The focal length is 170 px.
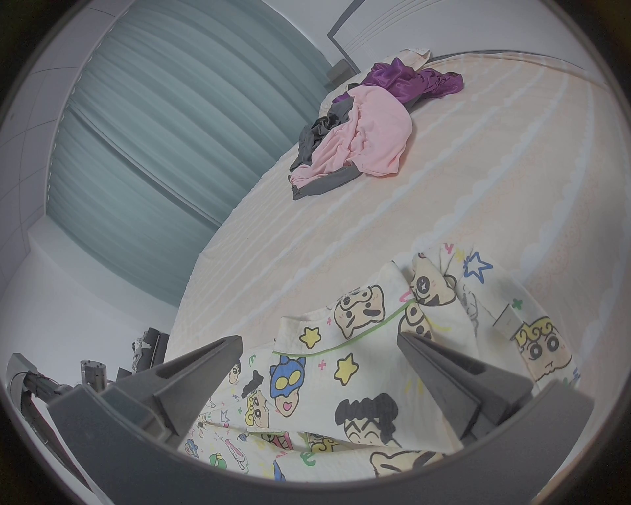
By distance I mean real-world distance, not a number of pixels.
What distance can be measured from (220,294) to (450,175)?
546mm

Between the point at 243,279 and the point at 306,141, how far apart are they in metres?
0.372

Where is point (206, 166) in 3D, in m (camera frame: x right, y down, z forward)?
(-0.918, -0.738, 1.199)

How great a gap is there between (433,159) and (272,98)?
4.792 feet

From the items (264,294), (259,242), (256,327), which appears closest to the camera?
(256,327)

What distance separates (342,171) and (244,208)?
752mm

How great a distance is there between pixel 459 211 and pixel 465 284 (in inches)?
2.89

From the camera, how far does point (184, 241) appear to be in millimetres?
1503

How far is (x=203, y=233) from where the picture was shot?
5.003ft

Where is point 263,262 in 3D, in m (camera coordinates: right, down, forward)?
(-0.106, 0.019, 0.342)

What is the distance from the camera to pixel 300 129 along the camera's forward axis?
1.220 metres

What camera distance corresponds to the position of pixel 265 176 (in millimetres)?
1024

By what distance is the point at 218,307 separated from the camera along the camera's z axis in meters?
0.400

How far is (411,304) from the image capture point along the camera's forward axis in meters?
0.104

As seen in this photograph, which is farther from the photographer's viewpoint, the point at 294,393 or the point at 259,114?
the point at 259,114

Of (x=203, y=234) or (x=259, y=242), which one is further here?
(x=203, y=234)

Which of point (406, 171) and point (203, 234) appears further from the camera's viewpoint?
point (203, 234)

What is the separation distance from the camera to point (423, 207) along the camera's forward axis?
16.0 centimetres

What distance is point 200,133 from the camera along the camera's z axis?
103.0 cm

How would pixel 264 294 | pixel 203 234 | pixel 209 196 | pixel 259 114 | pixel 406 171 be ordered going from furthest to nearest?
pixel 203 234 → pixel 209 196 → pixel 259 114 → pixel 264 294 → pixel 406 171

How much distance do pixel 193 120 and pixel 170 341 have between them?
5.143 ft

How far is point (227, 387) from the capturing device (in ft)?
0.695

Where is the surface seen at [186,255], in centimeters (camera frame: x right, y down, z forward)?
(-140.7, 2.3, 160.0)
